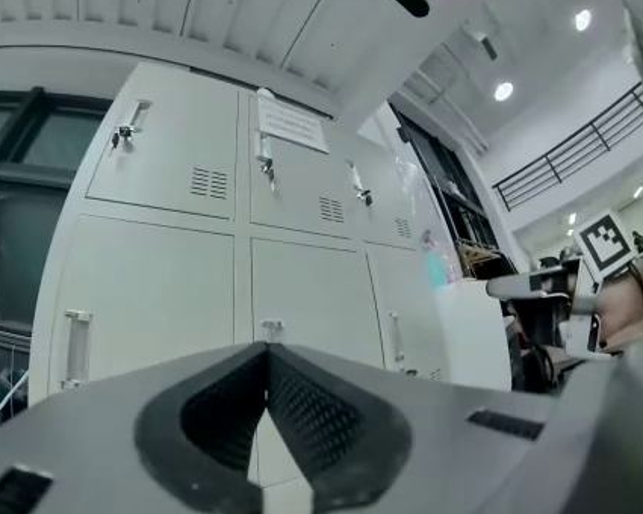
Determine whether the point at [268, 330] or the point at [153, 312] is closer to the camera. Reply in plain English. Should be the point at [153, 312].
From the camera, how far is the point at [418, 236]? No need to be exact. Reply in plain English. Somewhere near 30 in.
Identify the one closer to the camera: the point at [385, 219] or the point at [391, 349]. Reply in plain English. The point at [391, 349] is closer.
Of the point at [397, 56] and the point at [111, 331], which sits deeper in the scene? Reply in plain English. It's the point at [397, 56].
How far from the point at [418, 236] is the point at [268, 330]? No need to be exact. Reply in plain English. Best guess: 24 in.
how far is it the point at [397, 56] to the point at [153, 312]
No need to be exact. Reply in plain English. Approximately 71 in.
